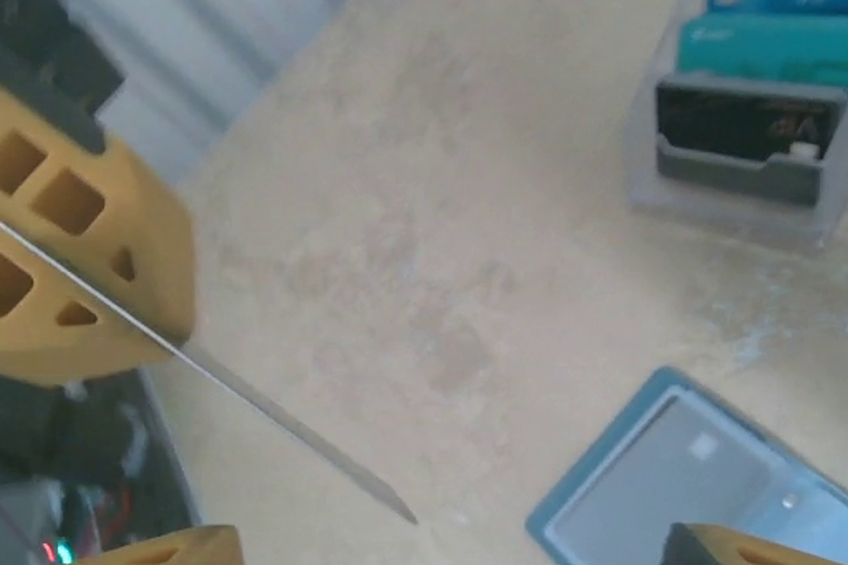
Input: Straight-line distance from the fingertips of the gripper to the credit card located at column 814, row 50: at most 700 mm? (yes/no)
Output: yes
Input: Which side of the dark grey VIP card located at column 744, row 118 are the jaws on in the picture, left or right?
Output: left
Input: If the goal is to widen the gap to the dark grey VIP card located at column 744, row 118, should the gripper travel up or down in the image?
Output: down
